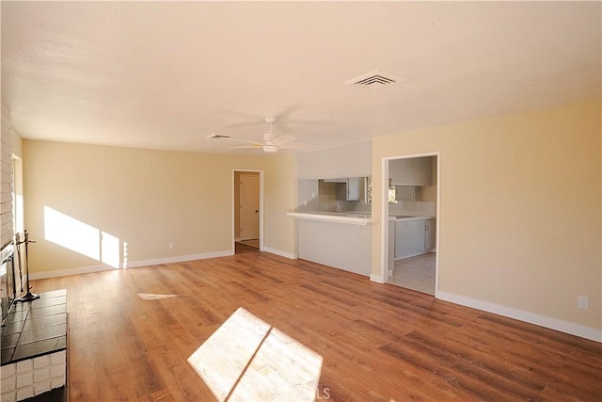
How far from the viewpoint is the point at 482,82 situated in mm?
2479

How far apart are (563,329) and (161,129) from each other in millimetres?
5328

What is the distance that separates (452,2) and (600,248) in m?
2.99

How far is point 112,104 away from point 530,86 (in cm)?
386

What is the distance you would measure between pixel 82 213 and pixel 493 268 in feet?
21.3

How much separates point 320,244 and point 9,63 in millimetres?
5184

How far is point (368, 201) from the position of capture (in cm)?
728

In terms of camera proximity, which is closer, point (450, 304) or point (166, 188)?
point (450, 304)

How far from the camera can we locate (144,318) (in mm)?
3529

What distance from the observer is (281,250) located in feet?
23.7

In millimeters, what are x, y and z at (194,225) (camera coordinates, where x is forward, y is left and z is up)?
(6688, 2329, -533)

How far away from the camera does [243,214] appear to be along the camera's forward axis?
952 cm

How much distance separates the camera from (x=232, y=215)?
7.21 meters

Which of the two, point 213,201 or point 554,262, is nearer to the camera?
point 554,262

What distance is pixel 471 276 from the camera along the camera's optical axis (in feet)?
12.8

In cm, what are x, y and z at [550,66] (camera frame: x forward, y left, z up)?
(216, -176, 95)

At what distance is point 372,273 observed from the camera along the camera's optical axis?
5.14 m

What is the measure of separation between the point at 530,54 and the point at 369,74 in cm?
102

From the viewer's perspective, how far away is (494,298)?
12.2 ft

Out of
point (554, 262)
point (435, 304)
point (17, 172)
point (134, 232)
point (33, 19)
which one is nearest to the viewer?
point (33, 19)

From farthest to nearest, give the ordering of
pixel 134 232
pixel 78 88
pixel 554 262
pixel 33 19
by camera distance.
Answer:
pixel 134 232 → pixel 554 262 → pixel 78 88 → pixel 33 19

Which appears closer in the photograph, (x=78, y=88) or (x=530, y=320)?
(x=78, y=88)

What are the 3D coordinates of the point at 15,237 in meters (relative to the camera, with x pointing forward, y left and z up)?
(3.59, 3.34, -0.43)
